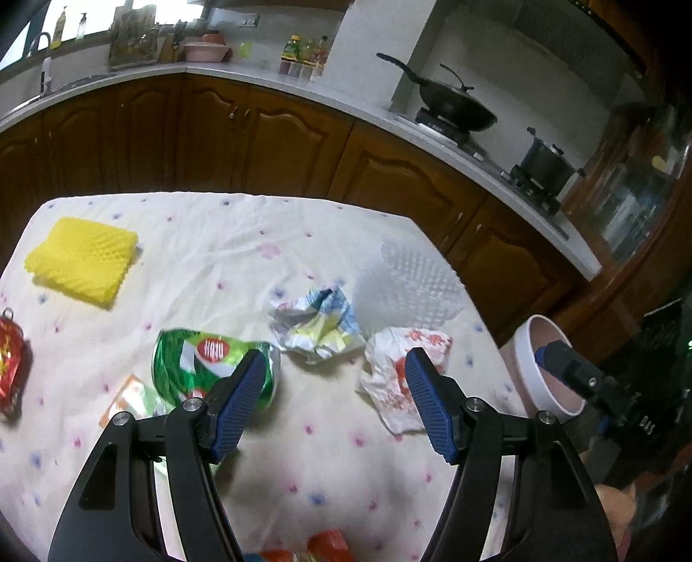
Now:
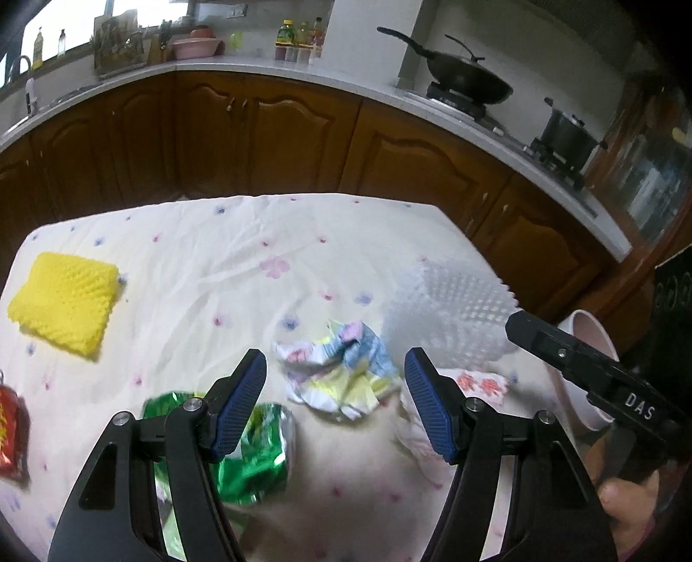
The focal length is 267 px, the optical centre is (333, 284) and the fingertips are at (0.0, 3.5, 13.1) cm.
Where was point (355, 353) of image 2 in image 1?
[329, 302]
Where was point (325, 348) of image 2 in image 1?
[307, 298]
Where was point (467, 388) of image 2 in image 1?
[416, 339]
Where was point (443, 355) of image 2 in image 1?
[400, 318]
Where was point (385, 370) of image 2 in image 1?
[352, 328]
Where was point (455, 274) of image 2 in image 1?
[405, 251]
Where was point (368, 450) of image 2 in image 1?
[336, 395]
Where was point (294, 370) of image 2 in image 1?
[281, 323]
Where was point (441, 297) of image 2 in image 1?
[399, 268]
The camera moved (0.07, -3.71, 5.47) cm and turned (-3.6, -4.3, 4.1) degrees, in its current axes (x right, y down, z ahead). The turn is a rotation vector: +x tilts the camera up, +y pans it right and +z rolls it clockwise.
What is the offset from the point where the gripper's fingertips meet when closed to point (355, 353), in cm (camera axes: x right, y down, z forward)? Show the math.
Same point in image 1: (329, 302)
Lens distortion: small
With the camera's turn undone = (329, 302) rotated by (3.6, 4.3, -4.1) degrees = (350, 285)
Parallax in y = 285 − 353 = -68 px
Pixels from centre = 285 − 284 = 1 px
Depth = (focal length × move down − pixels from centre × move ahead) / parallax = (267 × (-3.71) − 1 × 5.47) / (-68) = (-990.57 − 5.47) / (-68) = -996.04 / (-68) = 14.6 cm
Right of the camera = (x − centre x) × depth / focal length = (355 − 333) × 14.6 / 267 = 1.2 cm
Down from the camera = (y − centre y) × depth / focal length = (353 − 284) × 14.6 / 267 = 3.8 cm
Offset = (right, down, depth) − fingertips = (1.2, 3.8, 14.6) − (0.0, 3.5, 13.1) = (1.2, 0.3, 1.5) cm
Between the fingers? maybe
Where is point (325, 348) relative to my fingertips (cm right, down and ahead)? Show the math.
Same point in image 1: (307, 298)
Lens distortion: small
With the camera's turn undone = (307, 298) rotated by (3.6, 4.3, -4.1) degrees = (328, 282)
Parallax in y = 282 − 348 = -66 px
Pixels from centre = 282 − 284 = -2 px
Depth = (focal length × move down − pixels from centre × move ahead) / parallax = (267 × (-3.71) − (-2) × 5.47) / (-66) = (-990.57 − (-10.94)) / (-66) = -979.63 / (-66) = 14.8 cm
Right of the camera ≈ -0.4 cm
Down from the camera ≈ 3.7 cm
Offset = (right, down, depth) − fingertips = (-0.4, 3.7, 14.8) − (0.0, 3.5, 13.1) = (-0.4, 0.2, 1.7) cm
Between the fingers? no
